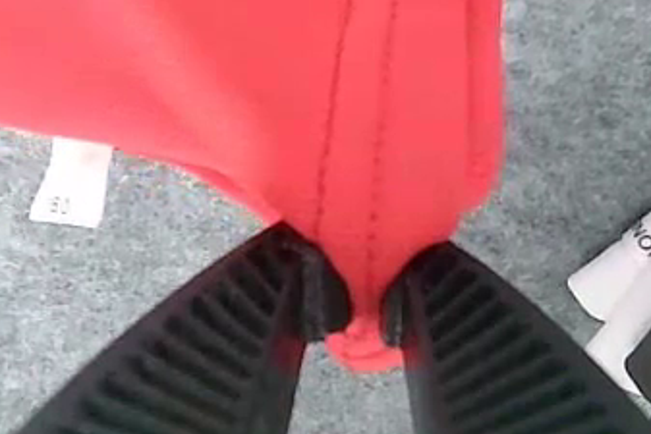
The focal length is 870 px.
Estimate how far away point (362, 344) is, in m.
0.135
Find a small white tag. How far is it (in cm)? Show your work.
Position in the image: (76, 186)
Edges: (43, 178), (106, 188)
Size in pixels = √((106 − 43)² + (188 − 178)²) = 64 px
Real size ≈ 1.5 cm
Depth = focal length × real size ÷ size in pixels = 870 × 1.5 ÷ 64 = 20.4 cm
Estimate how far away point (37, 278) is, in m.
0.227
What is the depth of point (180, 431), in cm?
8.7
